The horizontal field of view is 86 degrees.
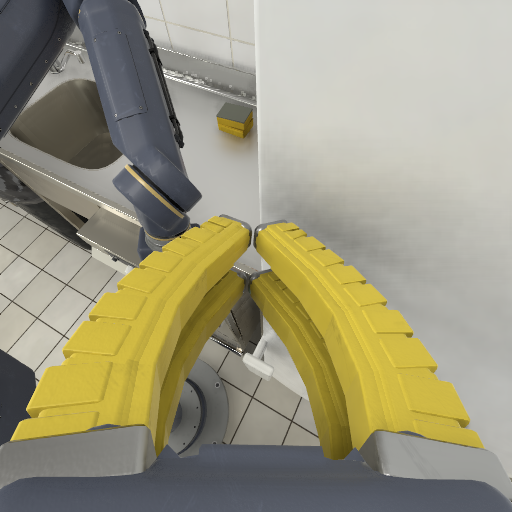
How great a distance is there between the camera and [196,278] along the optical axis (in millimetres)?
94

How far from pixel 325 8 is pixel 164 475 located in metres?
0.108

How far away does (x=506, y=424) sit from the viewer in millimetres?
203

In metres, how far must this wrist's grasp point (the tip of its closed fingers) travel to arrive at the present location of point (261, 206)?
0.037

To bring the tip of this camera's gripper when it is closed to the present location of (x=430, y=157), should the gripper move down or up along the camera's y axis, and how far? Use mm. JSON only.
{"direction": "up", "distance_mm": 30}

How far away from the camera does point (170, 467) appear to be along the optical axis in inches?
1.91

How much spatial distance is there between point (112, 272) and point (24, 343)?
58.3 centimetres

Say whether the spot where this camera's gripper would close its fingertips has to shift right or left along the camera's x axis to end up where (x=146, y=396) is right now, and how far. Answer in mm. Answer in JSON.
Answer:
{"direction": "left", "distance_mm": 21}

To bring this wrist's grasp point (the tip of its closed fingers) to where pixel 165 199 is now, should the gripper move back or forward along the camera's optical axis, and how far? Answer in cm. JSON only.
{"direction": "forward", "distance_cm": 16.1}

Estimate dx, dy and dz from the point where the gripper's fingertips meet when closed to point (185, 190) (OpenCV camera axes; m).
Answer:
(-0.078, -0.076, 0.168)

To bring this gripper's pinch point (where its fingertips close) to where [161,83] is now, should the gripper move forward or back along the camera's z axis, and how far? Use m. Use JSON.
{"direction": "forward", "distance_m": 0.203}

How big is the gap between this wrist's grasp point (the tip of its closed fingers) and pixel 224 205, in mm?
635

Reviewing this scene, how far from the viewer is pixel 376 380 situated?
0.069 meters

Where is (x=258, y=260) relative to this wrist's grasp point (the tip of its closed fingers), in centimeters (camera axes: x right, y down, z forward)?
(1.0, 1.0, 53.4)

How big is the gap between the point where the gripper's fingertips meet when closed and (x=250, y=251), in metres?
0.546

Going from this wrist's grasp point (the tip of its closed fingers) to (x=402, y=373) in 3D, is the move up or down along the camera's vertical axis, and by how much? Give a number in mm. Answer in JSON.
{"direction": "down", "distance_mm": 29}

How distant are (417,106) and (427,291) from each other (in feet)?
0.291

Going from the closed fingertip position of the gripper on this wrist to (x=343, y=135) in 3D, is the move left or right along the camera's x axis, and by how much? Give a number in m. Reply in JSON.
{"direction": "right", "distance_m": 0.033}

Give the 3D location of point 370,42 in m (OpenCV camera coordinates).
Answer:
(0.029, -0.054, 0.069)

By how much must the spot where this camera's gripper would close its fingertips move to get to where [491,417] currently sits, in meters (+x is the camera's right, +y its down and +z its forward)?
(0.183, 0.122, 0.061)
